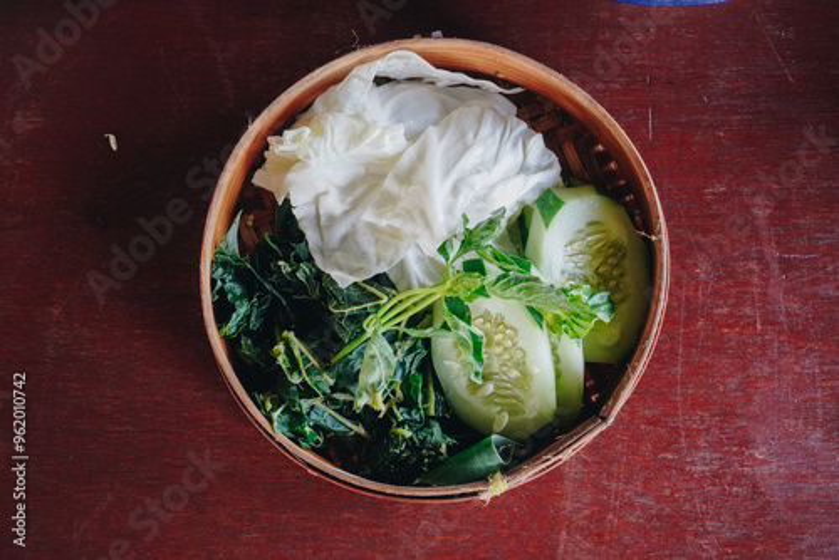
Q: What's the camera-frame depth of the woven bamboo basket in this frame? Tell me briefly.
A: The depth is 48.1 centimetres.
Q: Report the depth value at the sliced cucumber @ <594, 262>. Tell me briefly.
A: Its depth is about 45.9 centimetres.
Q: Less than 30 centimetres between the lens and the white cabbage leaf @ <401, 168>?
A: Nope
